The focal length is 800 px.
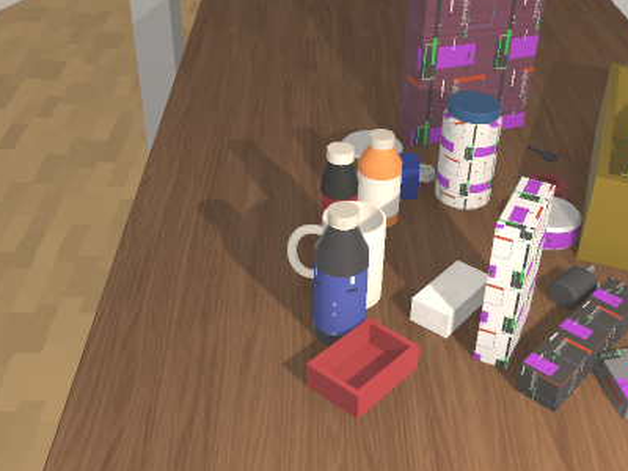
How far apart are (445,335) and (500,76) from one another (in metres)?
0.51

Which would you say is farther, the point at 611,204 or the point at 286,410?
the point at 611,204

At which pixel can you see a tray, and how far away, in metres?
[360, 366], 0.804 metres

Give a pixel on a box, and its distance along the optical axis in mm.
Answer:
(580, 344), 777 mm

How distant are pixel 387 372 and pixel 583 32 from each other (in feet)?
3.79

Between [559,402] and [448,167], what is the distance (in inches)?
14.76

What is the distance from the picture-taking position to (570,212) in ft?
3.23

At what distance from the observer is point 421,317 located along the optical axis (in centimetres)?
85.2

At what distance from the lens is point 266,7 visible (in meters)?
1.66

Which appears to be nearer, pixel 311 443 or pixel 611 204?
pixel 311 443

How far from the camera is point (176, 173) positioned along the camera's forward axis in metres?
1.11

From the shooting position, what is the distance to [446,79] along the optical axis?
1.15 metres

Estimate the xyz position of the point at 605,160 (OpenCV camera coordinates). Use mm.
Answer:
(348, -91, 924)

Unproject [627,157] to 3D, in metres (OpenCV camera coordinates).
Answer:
(0.479, -0.121, 1.176)

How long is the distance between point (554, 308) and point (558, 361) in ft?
0.45

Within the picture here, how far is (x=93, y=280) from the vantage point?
2.42 m

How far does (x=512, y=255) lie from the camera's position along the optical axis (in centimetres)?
72.7

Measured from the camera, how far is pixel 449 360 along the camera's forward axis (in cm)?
81.4
